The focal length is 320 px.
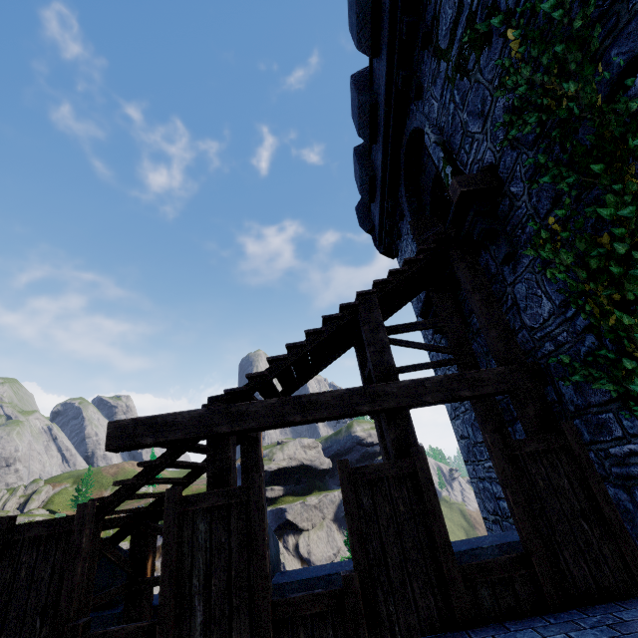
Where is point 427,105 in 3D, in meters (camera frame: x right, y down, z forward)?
(2.46, -4.86, 7.25)

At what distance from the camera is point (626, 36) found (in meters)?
2.85

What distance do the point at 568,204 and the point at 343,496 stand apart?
4.22 m

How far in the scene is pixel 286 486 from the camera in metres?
73.6

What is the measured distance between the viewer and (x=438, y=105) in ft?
22.0

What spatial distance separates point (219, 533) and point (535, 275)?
538 cm

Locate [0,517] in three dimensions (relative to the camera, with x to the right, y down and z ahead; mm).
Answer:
(-3779, 2360, 3785)

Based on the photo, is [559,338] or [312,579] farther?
[312,579]

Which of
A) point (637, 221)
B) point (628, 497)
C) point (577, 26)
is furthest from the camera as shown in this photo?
point (628, 497)

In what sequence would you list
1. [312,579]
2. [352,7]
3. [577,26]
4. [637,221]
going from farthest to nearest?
[352,7]
[312,579]
[577,26]
[637,221]

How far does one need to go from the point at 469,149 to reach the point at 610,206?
10.9 feet

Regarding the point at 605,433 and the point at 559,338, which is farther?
the point at 559,338

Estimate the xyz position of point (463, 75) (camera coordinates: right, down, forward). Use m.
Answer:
(2.50, -4.23, 5.53)

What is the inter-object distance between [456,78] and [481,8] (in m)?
1.12

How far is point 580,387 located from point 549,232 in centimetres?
207

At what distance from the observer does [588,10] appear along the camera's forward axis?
3.08m

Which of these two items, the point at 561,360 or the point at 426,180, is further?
the point at 426,180

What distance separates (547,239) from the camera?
13.1ft

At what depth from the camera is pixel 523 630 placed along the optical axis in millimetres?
2971

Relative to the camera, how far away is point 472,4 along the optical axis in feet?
16.1

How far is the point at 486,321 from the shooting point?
17.4ft

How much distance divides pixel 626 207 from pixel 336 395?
373 centimetres

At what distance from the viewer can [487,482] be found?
8.08 meters
